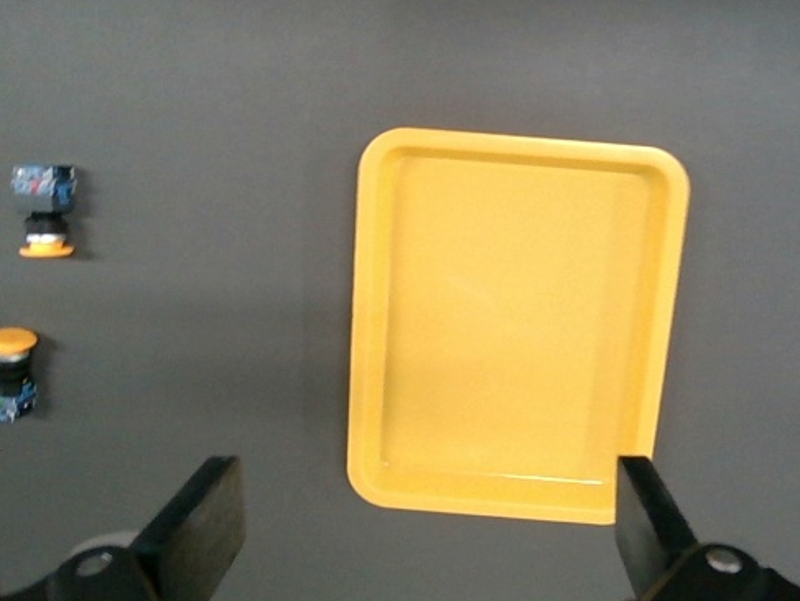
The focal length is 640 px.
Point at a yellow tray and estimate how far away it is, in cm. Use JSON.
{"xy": [517, 326], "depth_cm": 55.9}
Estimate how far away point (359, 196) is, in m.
0.514
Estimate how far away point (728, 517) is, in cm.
58.7
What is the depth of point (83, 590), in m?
0.101
